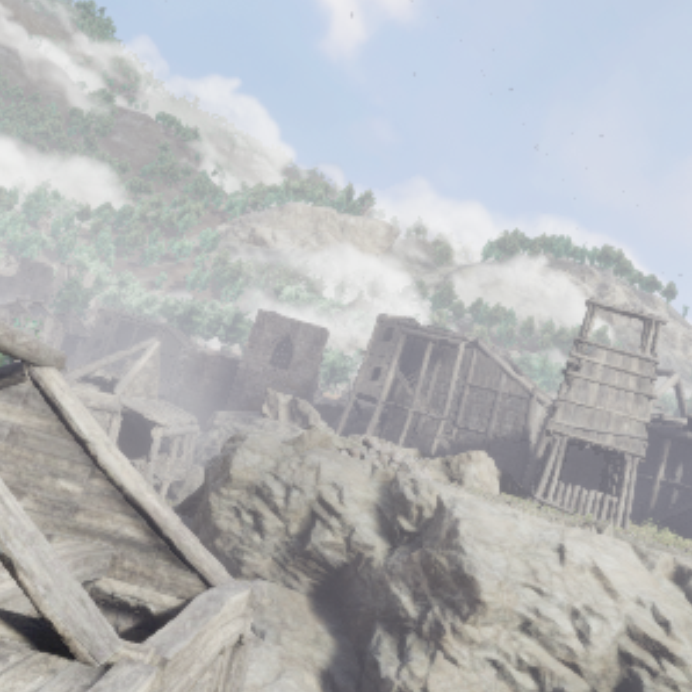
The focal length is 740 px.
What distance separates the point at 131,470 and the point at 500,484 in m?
19.1

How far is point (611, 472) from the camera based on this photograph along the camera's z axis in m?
33.9

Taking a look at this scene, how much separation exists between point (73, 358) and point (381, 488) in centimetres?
6481

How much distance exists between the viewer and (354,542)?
21757mm

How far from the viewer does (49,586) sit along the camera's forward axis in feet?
27.8

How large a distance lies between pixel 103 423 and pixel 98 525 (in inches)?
983

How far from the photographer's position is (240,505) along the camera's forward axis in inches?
925

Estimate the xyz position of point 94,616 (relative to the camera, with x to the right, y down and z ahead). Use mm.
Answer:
(-2504, 2797, 8512)

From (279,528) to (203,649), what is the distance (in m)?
12.3

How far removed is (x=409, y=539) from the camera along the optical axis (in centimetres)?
2149

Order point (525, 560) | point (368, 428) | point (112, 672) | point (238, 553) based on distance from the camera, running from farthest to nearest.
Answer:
point (368, 428), point (238, 553), point (525, 560), point (112, 672)

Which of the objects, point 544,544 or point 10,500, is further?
point 544,544

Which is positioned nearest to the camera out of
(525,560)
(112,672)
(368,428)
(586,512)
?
(112,672)

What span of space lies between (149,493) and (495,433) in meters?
37.6

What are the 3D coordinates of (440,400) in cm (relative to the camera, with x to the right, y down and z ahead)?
(676, 383, 5086)

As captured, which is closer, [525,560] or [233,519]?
[525,560]

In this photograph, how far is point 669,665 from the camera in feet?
61.8

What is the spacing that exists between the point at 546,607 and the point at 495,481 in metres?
9.08

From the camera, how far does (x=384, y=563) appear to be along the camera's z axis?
2106 cm

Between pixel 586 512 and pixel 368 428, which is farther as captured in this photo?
pixel 368 428

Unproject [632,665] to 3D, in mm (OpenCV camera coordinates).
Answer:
(7577, 8375, 19094)

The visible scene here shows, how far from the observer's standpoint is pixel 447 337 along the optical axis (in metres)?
49.5

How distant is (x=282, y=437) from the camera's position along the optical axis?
1010 inches
